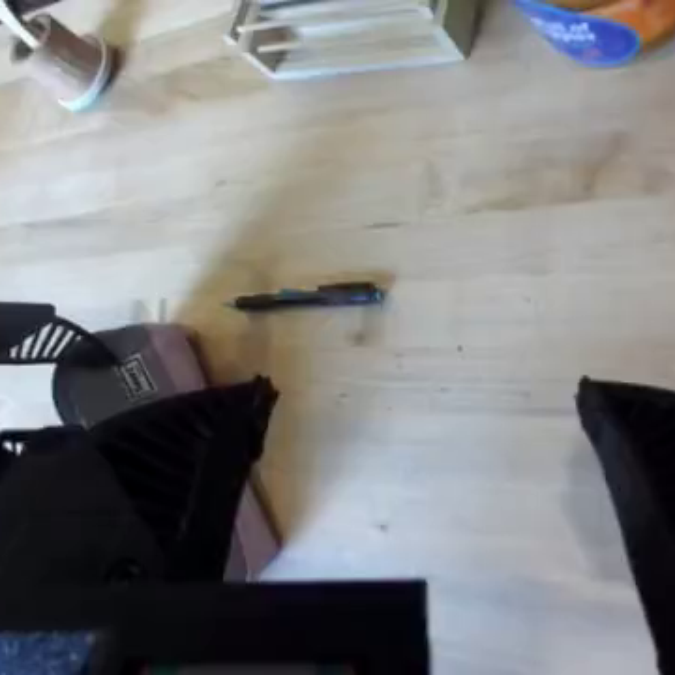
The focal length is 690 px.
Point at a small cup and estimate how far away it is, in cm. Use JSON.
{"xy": [70, 62], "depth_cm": 67.0}
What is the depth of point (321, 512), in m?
0.472
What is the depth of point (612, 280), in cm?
41.2
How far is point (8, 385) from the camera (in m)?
0.673
